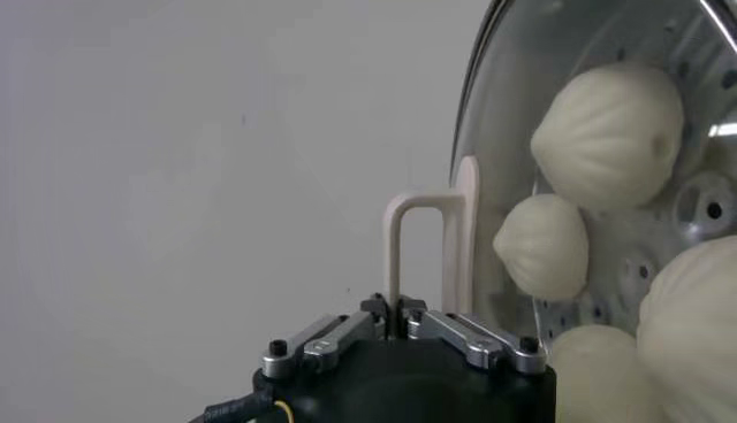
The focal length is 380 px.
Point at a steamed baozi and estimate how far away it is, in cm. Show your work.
Position in the image: (607, 118)
Endpoints: (554, 100), (673, 171)
Span in pixels = √((673 − 554)² + (171 − 100)²) = 139 px
Physical span ≈ 6.3 cm
Depth = focal length × physical span ÷ span in pixels = 380 × 6.3 ÷ 139 = 17.2 cm
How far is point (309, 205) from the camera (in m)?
0.499
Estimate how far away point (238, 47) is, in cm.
48.0
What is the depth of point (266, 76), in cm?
48.3
